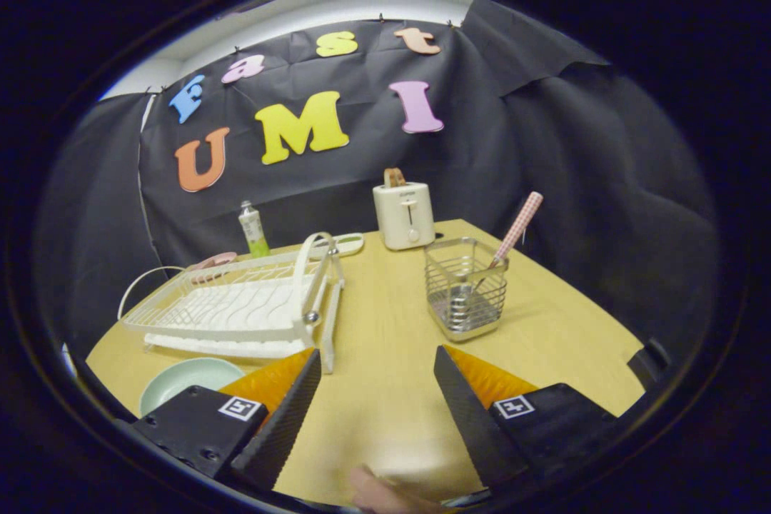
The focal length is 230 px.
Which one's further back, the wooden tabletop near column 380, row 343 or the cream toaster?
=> The cream toaster
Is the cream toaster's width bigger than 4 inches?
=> Yes
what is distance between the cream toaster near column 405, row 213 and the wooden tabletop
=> 13.6 inches
